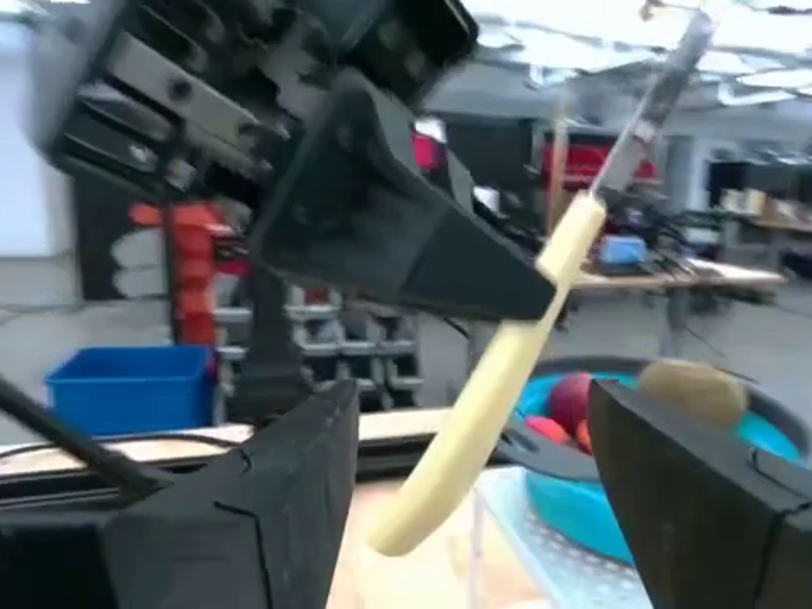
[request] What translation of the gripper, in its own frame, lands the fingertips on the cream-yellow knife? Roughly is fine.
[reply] Left 1 cm, down 3 cm, forward 1 cm
